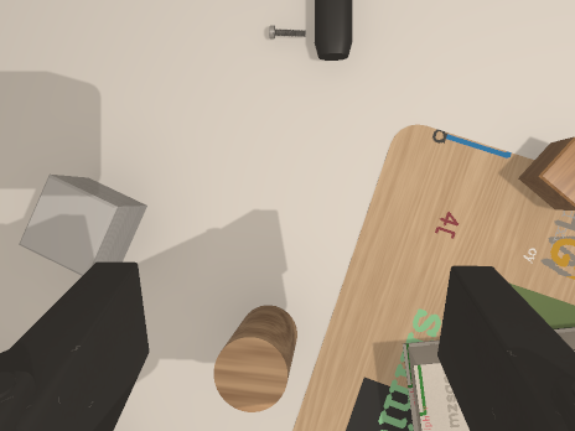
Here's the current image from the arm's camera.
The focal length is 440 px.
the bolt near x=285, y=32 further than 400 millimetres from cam No
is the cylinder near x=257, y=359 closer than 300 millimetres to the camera Yes
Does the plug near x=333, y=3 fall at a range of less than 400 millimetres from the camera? Yes
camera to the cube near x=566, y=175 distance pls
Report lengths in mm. About 166 millimetres
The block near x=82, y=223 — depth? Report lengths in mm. About 173 millimetres
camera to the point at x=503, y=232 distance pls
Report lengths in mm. About 188 millimetres
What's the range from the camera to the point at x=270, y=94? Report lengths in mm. About 195 millimetres
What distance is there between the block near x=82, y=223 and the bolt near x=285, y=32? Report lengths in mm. About 115 millimetres
